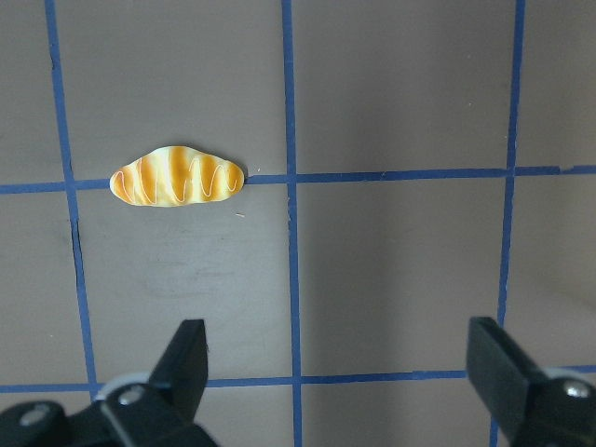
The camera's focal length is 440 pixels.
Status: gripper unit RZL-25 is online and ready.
[request] what depth is the toy bread roll near (176,178) at
Answer in cm.
[reply] approx. 44.3 centimetres
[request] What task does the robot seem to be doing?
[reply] It seems to be getting ready to pick up an object from the surface below.
[request] camera to the spot at (15,359) distance pls
Answer in cm.
[reply] approx. 50.2 centimetres
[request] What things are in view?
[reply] toy bread roll, grey surface with grid lines, black gripper fingers
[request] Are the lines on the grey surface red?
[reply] No, the lines on the grey surface are blue.
[request] Could you estimate how far the spot at (375,291) is from the camera (cm)?
[reply] approx. 49.4 centimetres
[request] is the camera less than 20 centimetres away from the spot at (7,112)
Return a boolean.
[reply] false
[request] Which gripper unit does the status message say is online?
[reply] The status message says gripper unit RZL-25 is online.
